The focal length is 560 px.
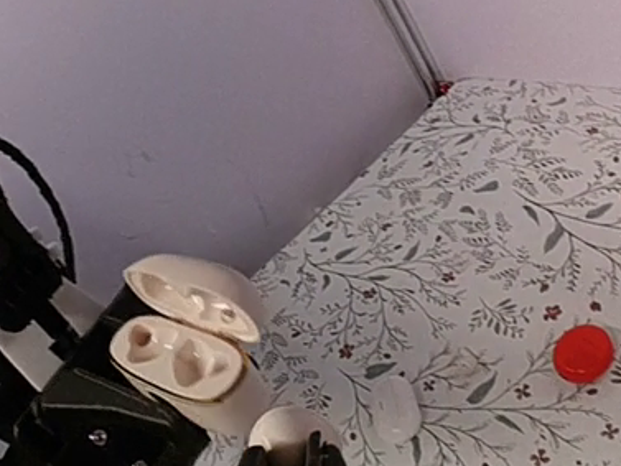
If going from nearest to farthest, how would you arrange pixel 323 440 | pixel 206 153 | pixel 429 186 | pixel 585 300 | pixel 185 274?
pixel 323 440
pixel 185 274
pixel 585 300
pixel 429 186
pixel 206 153

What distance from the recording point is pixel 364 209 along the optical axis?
0.731 meters

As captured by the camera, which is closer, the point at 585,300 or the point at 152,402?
the point at 152,402

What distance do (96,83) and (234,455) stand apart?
18.63 inches

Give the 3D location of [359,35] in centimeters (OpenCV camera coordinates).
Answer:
(7.8, -30.5, 83.1)

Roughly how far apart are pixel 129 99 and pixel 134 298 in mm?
528

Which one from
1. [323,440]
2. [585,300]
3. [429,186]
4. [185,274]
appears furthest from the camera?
[429,186]

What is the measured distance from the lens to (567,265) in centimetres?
48.3

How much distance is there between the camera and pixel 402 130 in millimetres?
915

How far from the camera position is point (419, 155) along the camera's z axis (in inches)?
29.74

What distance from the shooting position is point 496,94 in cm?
76.0

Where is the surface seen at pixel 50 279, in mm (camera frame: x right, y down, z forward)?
(-107, 21, 215)

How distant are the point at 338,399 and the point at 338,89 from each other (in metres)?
0.492

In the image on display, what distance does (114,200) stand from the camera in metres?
0.710

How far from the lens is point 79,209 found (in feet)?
2.263

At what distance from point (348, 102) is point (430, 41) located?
0.555ft

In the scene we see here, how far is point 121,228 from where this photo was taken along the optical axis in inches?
28.52

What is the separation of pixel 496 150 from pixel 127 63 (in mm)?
482

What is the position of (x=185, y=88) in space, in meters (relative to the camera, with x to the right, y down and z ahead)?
(-0.167, -0.192, 0.719)

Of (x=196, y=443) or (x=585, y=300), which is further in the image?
(x=585, y=300)

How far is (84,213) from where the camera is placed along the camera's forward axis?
694 mm

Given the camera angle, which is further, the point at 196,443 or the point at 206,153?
the point at 206,153

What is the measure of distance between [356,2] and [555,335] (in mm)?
594
